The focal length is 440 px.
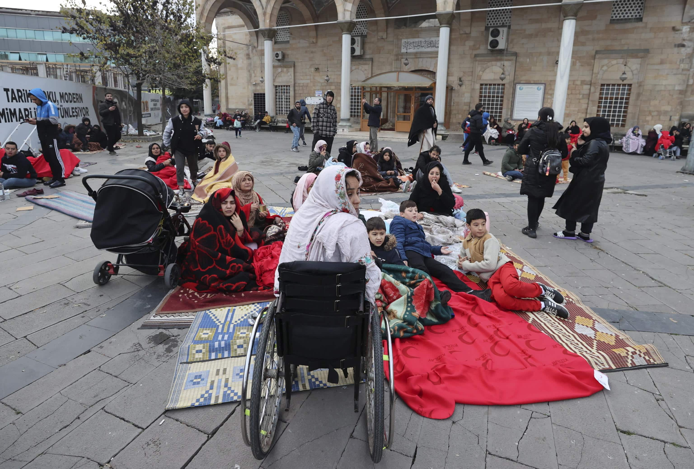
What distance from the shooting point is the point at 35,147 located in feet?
37.4

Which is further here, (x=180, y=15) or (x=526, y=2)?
(x=526, y=2)

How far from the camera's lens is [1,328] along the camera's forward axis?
11.4 feet

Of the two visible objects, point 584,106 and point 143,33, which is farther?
point 584,106

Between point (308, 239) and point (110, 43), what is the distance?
15.4 m

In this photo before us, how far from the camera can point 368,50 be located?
22.0 m

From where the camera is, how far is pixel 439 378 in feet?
9.32

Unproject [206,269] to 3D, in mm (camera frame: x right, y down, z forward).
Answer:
(-1323, 327, 4113)

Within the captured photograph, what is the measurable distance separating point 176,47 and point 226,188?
13.4 metres

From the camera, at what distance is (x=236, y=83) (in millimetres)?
25875

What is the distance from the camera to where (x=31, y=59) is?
53.5m

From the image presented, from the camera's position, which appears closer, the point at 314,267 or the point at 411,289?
the point at 314,267

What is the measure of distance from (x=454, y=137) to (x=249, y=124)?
11.5m

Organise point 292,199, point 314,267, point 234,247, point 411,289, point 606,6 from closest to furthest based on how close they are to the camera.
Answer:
point 314,267
point 411,289
point 234,247
point 292,199
point 606,6

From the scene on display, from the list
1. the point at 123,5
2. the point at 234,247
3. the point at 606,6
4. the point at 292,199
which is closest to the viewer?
the point at 234,247

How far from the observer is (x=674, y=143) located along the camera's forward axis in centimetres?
1495

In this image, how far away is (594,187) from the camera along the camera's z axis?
5645mm

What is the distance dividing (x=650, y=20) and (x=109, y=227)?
20531 millimetres

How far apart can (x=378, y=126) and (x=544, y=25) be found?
1089 cm

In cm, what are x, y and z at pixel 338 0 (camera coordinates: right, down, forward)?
(-38, -1021, 1902)

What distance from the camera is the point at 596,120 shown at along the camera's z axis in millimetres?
5629

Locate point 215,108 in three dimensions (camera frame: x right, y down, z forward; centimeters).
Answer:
(-1190, -1139, 3934)

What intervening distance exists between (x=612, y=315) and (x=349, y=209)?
2.78 metres
